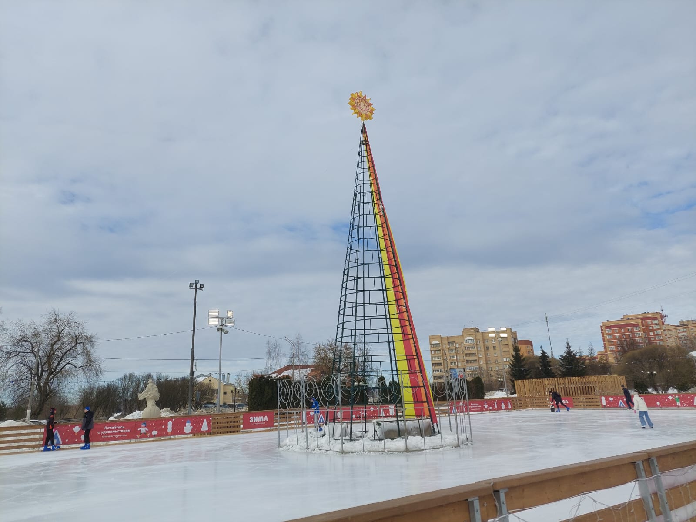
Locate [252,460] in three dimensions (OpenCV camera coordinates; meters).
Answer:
(-2.85, 5.96, 12.80)

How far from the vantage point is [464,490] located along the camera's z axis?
2.79 metres

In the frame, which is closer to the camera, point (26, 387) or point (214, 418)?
point (214, 418)

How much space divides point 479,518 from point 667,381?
66888 mm

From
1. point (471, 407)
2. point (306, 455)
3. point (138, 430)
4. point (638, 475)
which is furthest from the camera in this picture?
point (471, 407)

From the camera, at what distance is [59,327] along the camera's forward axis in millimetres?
36250

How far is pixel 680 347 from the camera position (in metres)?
71.4

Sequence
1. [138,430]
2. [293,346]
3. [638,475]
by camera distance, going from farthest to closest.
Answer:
[293,346], [138,430], [638,475]

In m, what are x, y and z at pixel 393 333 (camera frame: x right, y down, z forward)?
(1.57, 2.51, 14.74)

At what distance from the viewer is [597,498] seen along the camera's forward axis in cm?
555

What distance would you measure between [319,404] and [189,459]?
4.80m

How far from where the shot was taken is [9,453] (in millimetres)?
17516

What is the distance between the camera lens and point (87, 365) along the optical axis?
3716 centimetres

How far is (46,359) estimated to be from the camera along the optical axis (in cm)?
3591

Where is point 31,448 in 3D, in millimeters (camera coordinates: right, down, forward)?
(-13507, 8000, 18250)

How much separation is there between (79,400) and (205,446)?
4518 centimetres

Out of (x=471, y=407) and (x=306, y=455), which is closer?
(x=306, y=455)

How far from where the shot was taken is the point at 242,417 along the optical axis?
995 inches

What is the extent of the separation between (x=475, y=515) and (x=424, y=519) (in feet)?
1.42

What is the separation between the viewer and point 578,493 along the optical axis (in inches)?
136

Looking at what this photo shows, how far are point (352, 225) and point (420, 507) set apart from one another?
13.7 meters

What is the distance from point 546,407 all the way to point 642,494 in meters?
37.7

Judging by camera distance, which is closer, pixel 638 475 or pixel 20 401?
pixel 638 475
